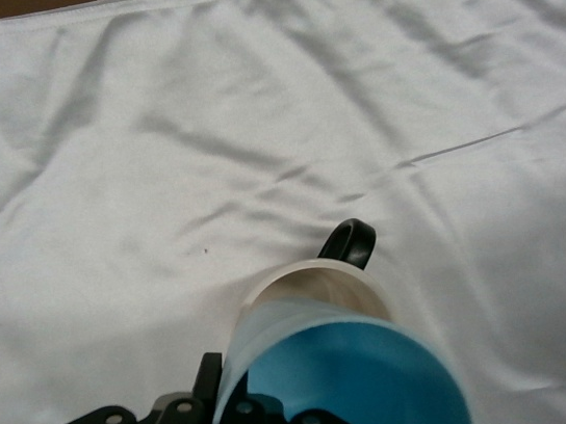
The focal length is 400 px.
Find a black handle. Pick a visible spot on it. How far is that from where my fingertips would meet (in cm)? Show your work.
Where the fingertips would meet: at (224, 388), depth ≈ 16.4 cm
Black handle: at (352, 242), depth ≈ 25.1 cm
Forward = object depth - fingertip depth = 25.1 - 16.4 = 8.7 cm
Right of the fingertips ≈ 7.4 cm
Down from the fingertips ≈ -5.8 cm
Distance = √(forward² + right² + down²) = √(8.7² + 7.4² + (-5.8)²) = 12.8 cm
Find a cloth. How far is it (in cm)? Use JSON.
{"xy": [125, 156], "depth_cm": 29.9}
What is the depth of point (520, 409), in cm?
30.7
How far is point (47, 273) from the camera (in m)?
0.29
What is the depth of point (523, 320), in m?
0.31
